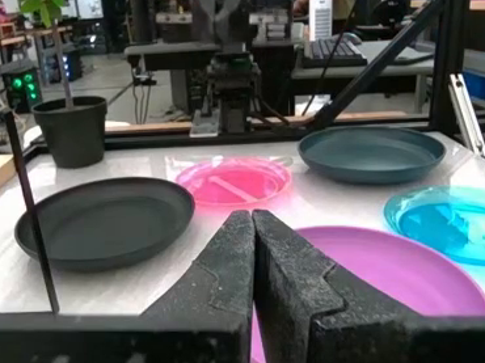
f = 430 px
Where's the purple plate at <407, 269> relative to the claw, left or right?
right
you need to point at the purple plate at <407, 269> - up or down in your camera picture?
down
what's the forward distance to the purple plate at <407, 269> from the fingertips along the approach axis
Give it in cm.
21.0 centimeters
